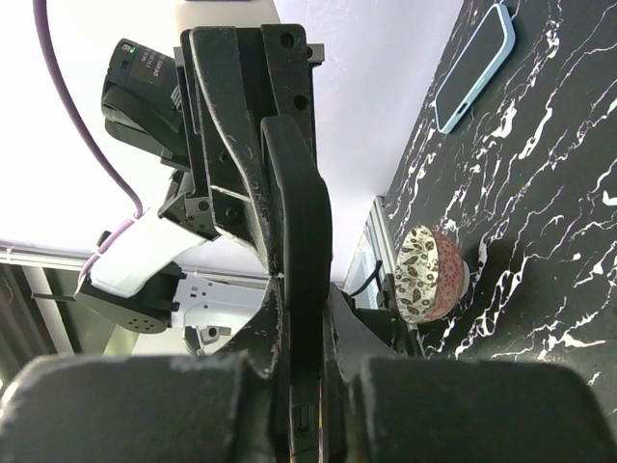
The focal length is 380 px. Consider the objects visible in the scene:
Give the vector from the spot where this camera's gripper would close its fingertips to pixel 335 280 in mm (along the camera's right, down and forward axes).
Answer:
(61, 97, 840)

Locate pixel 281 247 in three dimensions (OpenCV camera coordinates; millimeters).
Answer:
(-12, 4, 141)

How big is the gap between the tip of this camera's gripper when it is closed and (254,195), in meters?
0.042

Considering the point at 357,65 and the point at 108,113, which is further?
the point at 357,65

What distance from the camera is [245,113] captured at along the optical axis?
0.546ft

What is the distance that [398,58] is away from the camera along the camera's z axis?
0.617m

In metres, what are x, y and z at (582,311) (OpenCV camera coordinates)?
(0.201, 0.056, 0.278)

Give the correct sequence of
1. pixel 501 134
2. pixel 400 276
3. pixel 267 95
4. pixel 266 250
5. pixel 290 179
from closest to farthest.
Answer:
pixel 290 179, pixel 266 250, pixel 267 95, pixel 501 134, pixel 400 276

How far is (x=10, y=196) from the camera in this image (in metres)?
0.786

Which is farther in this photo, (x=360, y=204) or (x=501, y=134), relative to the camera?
(x=360, y=204)

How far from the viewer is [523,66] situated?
1.252ft

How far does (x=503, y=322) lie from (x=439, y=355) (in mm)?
132

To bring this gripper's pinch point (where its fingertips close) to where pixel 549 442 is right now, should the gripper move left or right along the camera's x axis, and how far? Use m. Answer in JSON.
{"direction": "right", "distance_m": 0.020}

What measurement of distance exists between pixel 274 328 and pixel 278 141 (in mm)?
57

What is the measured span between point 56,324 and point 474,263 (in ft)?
12.882

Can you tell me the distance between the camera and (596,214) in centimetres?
27.7

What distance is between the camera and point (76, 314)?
345.3 centimetres

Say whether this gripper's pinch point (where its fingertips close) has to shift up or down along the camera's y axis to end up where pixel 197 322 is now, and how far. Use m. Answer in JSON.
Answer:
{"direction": "down", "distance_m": 0.097}

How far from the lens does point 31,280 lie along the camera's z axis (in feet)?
9.843

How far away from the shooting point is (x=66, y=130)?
689 mm

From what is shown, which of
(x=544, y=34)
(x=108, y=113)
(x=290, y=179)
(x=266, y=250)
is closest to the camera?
(x=290, y=179)

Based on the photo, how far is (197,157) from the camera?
0.206 m

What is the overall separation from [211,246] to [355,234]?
335 millimetres

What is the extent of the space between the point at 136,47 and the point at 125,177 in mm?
568

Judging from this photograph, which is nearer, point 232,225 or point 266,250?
point 266,250

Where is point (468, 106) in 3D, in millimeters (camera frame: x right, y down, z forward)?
(196, -162, 472)

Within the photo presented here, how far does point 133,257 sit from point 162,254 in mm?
37
